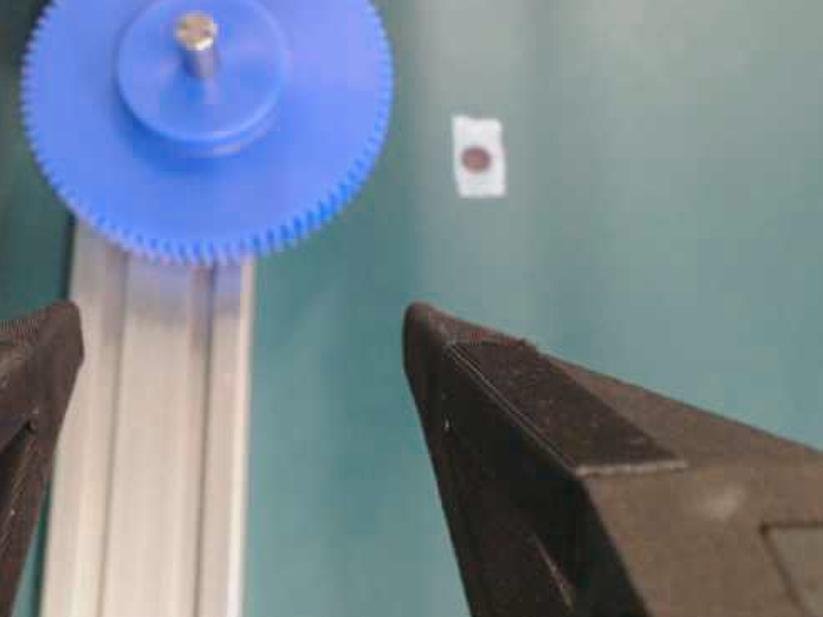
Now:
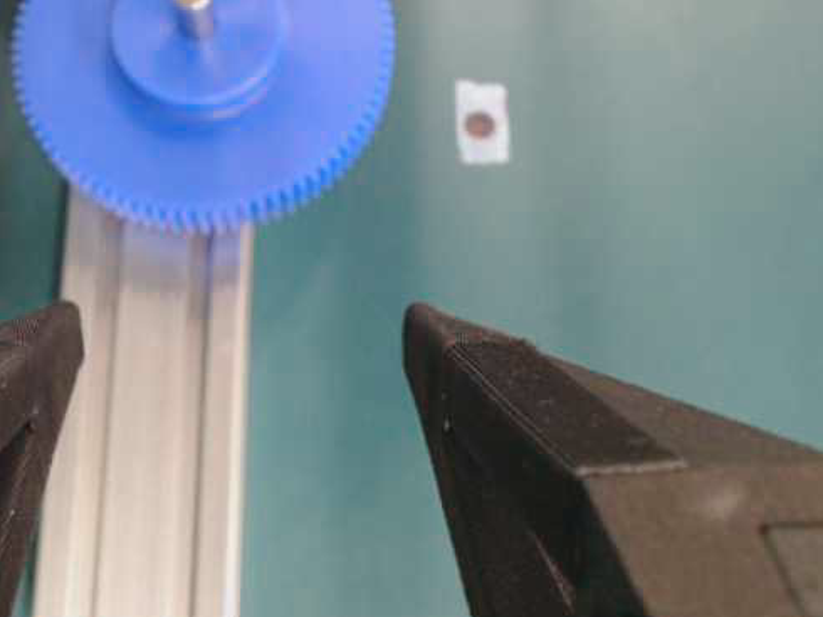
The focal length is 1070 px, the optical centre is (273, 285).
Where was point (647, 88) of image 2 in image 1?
[640, 123]
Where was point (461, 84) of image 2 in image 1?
[458, 120]
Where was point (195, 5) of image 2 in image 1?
[199, 45]
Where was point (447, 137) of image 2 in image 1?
[445, 170]
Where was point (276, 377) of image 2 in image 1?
[277, 406]
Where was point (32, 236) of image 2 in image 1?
[39, 267]
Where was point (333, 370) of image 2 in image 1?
[333, 399]
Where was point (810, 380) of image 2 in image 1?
[801, 410]
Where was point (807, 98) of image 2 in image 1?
[796, 133]
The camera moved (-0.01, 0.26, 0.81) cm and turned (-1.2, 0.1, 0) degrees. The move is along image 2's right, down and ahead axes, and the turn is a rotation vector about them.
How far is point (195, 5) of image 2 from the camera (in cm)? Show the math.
In image 1: (199, 45)
Lens distortion: small
With the camera's turn undone = (199, 45) rotated by (1.2, -0.1, 0) degrees = (197, 21)
Shift in y = 21 − 5 = 16 px
Pixels from centre = 21 − 285 = -264 px
Depth = (focal length × move down − pixels from centre × move ahead) / shift = (1070 × 0.26 − (-264) × 0.81) / 16 = (278.2 − (-213.84)) / 16 = 492.04 / 16 = 30.8 cm
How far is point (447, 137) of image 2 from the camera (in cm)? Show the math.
In image 1: (445, 170)
Lens distortion: small
With the camera's turn undone = (445, 170) rotated by (1.2, -0.1, 0) degrees = (444, 147)
Shift in y = 147 − 137 = 10 px
Pixels from centre = 147 − 285 = -138 px
Depth = (focal length × move down − pixels from centre × move ahead) / shift = (1070 × 0.26 − (-138) × 0.81) / 10 = (278.2 − (-111.78)) / 10 = 389.98 / 10 = 39.0 cm
